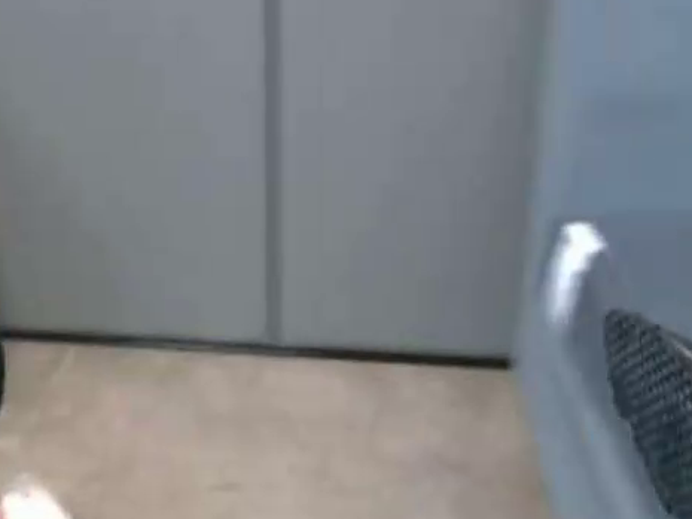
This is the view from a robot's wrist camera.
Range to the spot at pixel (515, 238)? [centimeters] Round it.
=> 116 cm
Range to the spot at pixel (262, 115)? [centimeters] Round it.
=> 112 cm
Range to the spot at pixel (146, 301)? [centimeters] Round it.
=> 121 cm
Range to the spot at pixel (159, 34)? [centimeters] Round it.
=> 109 cm
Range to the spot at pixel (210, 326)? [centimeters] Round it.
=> 121 cm
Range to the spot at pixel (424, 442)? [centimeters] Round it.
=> 106 cm
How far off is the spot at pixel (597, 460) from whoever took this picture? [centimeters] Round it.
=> 70 cm
